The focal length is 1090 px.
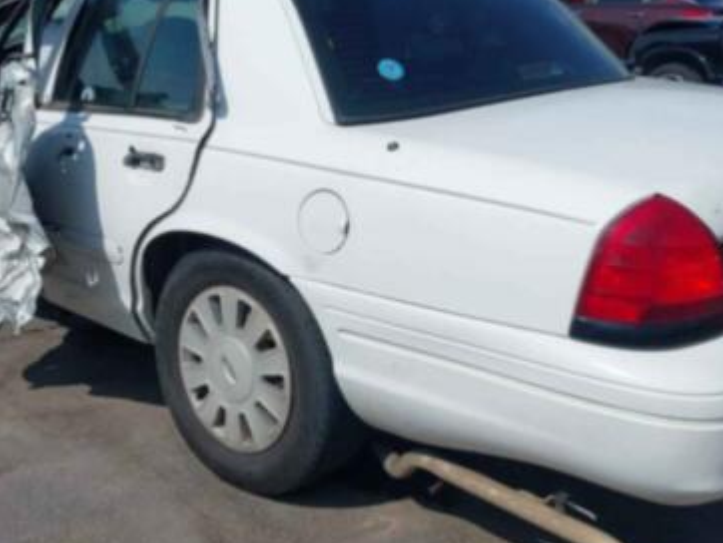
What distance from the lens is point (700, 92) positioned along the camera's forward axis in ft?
12.5

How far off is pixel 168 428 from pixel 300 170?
54.4 inches

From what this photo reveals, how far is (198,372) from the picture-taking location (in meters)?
3.55

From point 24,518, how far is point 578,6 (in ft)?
41.3

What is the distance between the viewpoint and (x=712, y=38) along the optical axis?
10.5m

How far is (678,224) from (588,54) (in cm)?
160

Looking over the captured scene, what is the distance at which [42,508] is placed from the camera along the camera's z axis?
348cm

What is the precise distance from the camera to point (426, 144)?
2946 millimetres

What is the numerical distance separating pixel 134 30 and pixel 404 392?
5.77 ft

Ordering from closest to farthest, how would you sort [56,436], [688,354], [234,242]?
[688,354] → [234,242] → [56,436]

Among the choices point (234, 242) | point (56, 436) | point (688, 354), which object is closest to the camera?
point (688, 354)

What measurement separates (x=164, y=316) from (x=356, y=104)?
39.7 inches

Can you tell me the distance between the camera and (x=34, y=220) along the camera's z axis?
389 centimetres

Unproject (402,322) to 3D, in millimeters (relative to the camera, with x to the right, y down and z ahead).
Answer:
(108, 135, 2905)

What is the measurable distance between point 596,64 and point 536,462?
1.80m

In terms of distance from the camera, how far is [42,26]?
4.19 metres

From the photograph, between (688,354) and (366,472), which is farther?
(366,472)

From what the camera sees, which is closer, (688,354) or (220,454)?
(688,354)

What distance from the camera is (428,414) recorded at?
2933mm

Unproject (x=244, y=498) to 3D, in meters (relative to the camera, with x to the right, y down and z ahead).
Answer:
(-0.38, 0.73, 3.54)

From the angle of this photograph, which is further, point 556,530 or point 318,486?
point 318,486

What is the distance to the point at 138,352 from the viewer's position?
15.7 ft

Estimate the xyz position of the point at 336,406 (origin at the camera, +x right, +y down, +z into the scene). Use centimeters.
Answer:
(-7, 39, 319)
